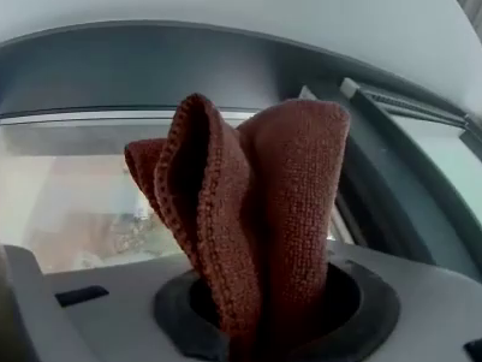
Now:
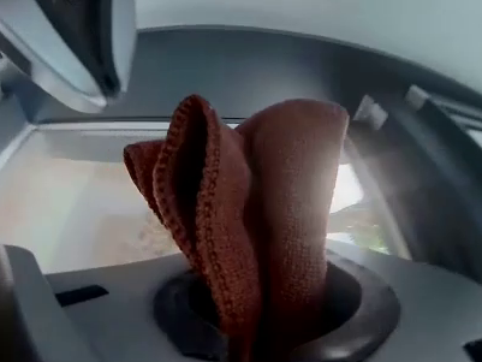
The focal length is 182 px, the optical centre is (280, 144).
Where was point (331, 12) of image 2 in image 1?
[280, 14]
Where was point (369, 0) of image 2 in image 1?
[316, 4]
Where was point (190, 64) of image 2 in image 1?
[149, 57]
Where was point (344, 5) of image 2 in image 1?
[292, 7]
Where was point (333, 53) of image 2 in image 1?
[280, 51]
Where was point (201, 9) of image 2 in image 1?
[161, 6]
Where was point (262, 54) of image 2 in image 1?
[215, 50]
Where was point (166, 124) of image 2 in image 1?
[126, 114]
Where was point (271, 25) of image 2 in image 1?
[225, 24]
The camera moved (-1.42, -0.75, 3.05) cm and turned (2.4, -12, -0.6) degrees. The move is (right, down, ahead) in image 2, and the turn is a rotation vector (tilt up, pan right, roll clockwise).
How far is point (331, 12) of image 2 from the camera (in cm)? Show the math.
In image 1: (280, 14)
Lens distortion: too large to triangulate
Estimated depth: about 19.5 cm
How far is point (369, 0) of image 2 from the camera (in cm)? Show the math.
In image 1: (316, 4)
Lens distortion: too large to triangulate
Estimated depth: about 18.5 cm
